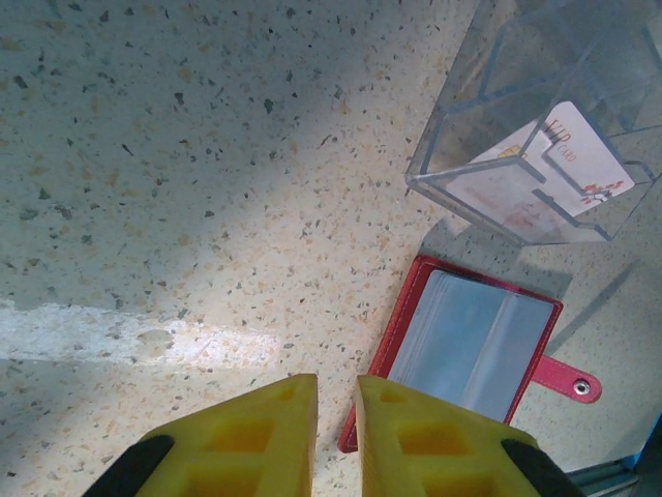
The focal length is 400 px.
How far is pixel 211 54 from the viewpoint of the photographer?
116 mm

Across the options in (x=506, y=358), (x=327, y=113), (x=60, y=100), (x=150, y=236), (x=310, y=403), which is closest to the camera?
(x=310, y=403)

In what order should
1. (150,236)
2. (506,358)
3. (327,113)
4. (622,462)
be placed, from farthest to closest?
(622,462)
(506,358)
(327,113)
(150,236)

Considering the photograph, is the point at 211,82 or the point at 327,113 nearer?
the point at 211,82

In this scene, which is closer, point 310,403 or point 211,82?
point 310,403

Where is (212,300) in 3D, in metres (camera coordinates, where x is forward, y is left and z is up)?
(0.140, 0.041, -0.018)

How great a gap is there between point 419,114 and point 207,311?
4.47 inches

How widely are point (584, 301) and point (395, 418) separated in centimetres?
31.1

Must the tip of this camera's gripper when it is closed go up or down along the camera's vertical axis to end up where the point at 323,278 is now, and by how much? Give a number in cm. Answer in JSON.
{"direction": "up", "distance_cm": 2.2}

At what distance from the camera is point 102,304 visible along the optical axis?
0.396 ft

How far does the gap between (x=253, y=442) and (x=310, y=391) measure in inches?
0.56

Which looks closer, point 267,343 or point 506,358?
point 267,343

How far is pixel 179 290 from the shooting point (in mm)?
132

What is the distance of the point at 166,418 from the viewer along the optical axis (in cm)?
14.4

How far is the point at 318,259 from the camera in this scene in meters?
0.159

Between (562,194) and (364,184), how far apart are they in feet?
0.316

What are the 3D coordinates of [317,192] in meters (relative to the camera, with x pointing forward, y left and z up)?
(0.150, 0.005, 0.021)

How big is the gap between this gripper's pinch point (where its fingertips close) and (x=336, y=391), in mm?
101

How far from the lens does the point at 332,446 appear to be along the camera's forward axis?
7.83 inches

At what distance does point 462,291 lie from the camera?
19.7cm

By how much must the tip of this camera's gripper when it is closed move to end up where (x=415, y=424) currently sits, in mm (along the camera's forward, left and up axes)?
(-25, -13, 4)

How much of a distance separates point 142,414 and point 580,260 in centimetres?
29.3

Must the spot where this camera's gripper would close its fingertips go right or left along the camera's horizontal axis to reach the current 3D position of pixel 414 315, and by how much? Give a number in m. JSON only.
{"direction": "right", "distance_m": 0.038}

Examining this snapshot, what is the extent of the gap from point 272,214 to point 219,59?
5.2cm

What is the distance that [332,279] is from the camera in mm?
166

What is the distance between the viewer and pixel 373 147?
0.518 feet

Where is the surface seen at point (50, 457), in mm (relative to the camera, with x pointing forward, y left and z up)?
(126, 88, -66)
